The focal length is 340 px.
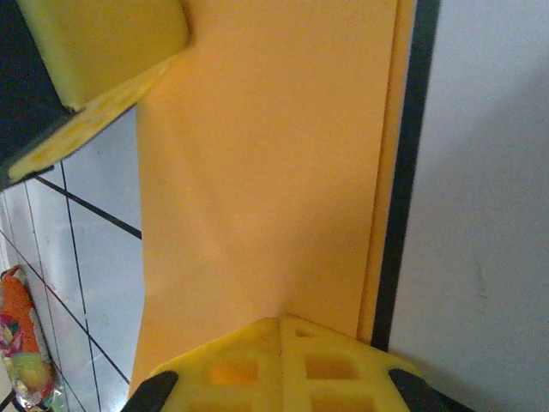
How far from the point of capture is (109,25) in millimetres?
70

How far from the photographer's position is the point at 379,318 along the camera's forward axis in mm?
65

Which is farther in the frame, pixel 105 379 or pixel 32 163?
pixel 105 379

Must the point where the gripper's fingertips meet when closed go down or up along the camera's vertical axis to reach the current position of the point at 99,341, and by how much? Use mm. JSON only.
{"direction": "down", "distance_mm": 43}

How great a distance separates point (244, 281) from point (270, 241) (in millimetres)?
17

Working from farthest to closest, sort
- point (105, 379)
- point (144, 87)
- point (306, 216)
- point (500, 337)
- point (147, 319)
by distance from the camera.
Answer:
point (105, 379) > point (147, 319) > point (144, 87) > point (306, 216) > point (500, 337)

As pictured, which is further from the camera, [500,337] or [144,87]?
[144,87]

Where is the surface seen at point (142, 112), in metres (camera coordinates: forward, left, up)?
(0.106, 0.041, 0.031)

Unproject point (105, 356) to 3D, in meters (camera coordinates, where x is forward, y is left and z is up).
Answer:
(0.197, 0.099, -0.086)

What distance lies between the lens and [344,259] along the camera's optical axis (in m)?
0.07

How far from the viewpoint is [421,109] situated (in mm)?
52

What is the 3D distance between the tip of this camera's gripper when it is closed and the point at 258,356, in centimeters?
2.5

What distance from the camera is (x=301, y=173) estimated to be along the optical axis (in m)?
0.07

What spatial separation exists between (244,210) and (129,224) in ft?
0.22

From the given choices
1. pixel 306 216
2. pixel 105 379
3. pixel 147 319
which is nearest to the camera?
pixel 306 216

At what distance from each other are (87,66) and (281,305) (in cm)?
6.8

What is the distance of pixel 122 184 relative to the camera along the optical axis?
0.419 ft

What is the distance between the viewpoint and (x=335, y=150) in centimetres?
6.4

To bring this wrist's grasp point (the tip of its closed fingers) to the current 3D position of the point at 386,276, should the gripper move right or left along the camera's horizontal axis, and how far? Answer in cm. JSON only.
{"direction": "right", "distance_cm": 1.9}

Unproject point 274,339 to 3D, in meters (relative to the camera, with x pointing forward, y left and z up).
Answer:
(0.076, 0.000, -0.029)

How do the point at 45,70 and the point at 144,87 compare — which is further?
the point at 144,87

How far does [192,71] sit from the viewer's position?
0.09 meters

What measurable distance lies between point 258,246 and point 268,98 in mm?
36

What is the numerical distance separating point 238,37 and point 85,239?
0.14 metres

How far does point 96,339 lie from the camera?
8.00 inches

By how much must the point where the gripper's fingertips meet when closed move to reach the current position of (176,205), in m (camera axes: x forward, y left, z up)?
(0.013, 0.033, 0.036)

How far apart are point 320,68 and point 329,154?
1.6 centimetres
